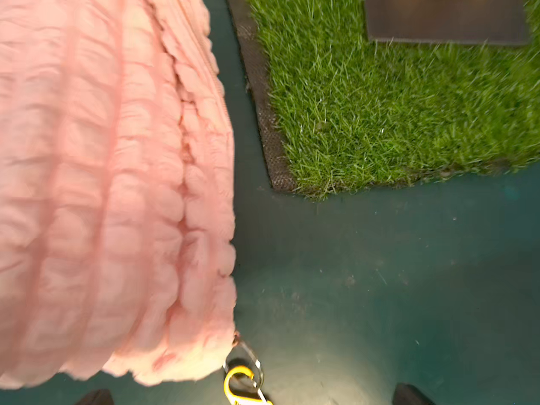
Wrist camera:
Distance the end effector must still advance to draw even with the gold carabiner? Use a full sentence. Answer: Ignoring sideways offset, the gold carabiner is ahead of the fingertips along the gripper's pointing direction by 6.7 cm.
The gripper must shift which way to line up with the pink puffy bag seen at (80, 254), left or right? Use a full sentence. Answer: To line up with the pink puffy bag, the gripper must shift left.
How far in front of the end effector tip, along its axis, is the pink puffy bag? Use a full sentence. Answer: In the gripper's forward direction, the gap from the tips to the pink puffy bag measures 5.9 cm.
How far is the pink puffy bag from the tool's pointing line, up or down, in the wrist camera image? Use a full sentence. Answer: Aligning the fingers with the pink puffy bag, as seen in the wrist camera, takes a vertical move of 1.1 cm up.
